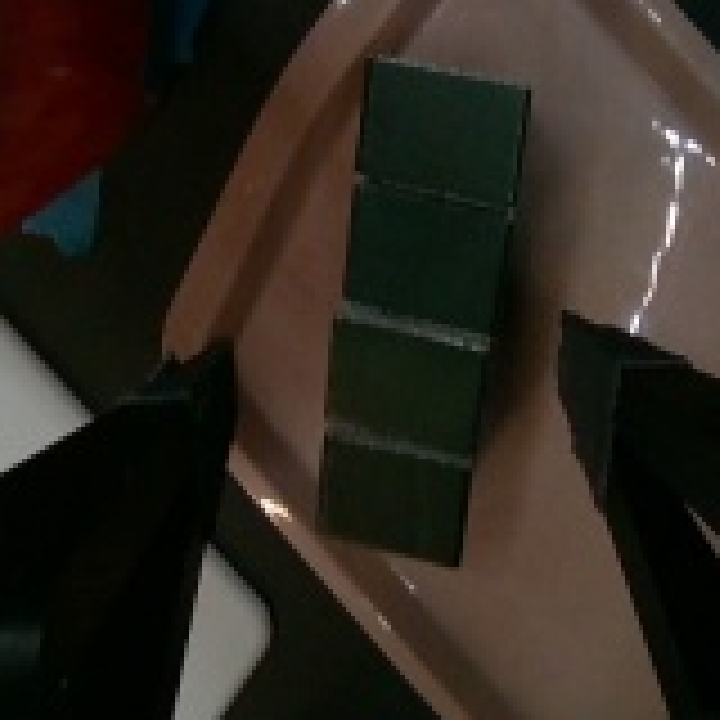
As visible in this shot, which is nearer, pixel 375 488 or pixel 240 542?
pixel 375 488

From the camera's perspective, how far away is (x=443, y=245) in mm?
147

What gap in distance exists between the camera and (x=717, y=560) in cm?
11.6

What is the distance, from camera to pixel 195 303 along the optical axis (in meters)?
0.21

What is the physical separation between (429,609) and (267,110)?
121 millimetres

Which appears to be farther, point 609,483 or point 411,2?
point 411,2

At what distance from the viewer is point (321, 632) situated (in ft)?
0.74

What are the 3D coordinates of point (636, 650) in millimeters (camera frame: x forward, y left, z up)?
(211, -81, -63)

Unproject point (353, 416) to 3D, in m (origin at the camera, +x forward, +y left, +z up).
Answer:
(0.155, 0.001, -0.009)

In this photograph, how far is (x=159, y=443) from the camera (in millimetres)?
102

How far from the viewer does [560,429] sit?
0.20 m

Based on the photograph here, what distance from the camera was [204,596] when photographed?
226 millimetres

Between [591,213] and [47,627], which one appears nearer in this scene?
[47,627]

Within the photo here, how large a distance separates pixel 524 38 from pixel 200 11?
0.295ft

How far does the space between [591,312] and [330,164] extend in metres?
0.08

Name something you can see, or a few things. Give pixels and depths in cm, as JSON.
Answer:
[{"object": "dark green sushi roll", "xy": [425, 321], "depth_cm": 15.0}, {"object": "pink tray", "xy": [708, 132], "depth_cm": 17.9}]

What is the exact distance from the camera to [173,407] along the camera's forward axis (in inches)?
4.39
